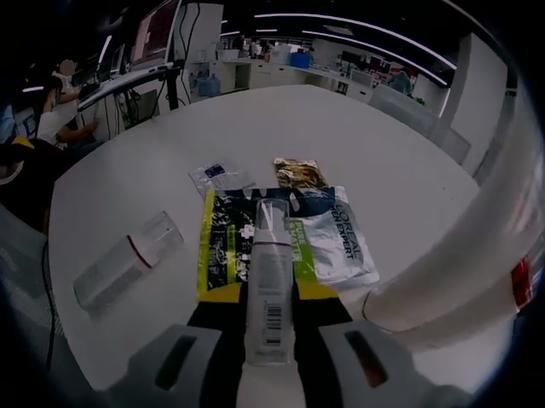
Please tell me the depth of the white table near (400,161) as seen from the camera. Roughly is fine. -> About 312 millimetres from the camera.
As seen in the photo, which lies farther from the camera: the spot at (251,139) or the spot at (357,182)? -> The spot at (251,139), by depth.
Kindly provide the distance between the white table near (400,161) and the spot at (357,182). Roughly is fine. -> Best guess: 193 millimetres.
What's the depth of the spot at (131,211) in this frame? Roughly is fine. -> It's 159 millimetres away.
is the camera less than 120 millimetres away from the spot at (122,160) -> No.
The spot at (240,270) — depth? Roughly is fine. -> 132 millimetres, roughly.
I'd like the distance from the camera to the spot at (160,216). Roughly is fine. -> The depth is 133 millimetres.
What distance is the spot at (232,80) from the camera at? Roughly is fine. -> About 2964 millimetres from the camera.
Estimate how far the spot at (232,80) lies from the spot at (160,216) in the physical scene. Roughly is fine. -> Best guess: 3857 millimetres.
